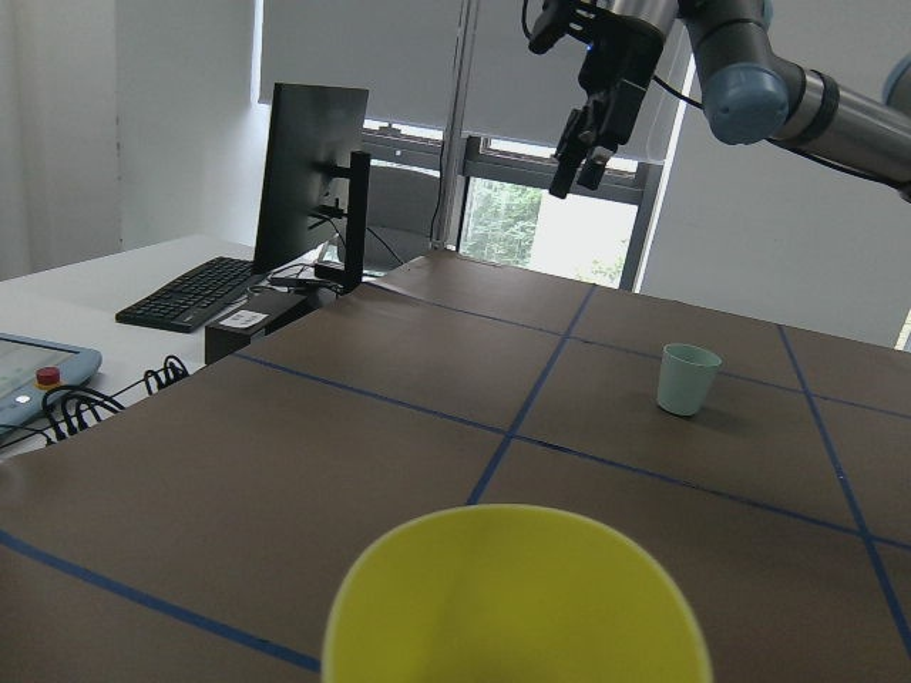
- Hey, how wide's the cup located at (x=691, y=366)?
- 6.8 centimetres.
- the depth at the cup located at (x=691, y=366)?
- 88.1 centimetres.
